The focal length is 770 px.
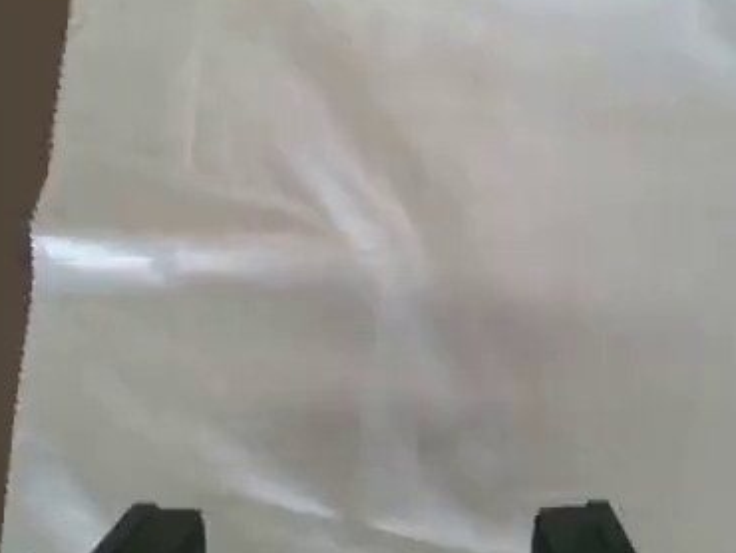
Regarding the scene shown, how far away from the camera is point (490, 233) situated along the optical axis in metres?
0.44

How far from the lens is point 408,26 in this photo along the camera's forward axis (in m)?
0.43

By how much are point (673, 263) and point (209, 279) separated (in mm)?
267

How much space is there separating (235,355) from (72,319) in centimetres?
9.9

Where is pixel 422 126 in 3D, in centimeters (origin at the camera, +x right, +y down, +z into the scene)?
(3.1, -8.5, 43.5)

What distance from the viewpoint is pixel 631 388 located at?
43.8 cm

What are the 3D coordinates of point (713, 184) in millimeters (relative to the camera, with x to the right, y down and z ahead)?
(196, -53, 422)

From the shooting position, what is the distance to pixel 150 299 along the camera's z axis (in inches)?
18.07

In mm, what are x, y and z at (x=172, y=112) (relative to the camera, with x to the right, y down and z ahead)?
(-111, -94, 448)

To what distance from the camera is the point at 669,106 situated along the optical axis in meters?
0.42

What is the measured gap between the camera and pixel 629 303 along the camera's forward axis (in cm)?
43.3

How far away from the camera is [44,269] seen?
46.3 centimetres

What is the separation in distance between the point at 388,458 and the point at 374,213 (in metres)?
0.14

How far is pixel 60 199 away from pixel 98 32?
0.10m

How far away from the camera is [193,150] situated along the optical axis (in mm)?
449

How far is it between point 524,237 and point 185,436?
231mm

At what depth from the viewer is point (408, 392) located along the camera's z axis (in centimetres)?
45.0

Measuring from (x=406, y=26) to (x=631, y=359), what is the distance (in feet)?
0.75
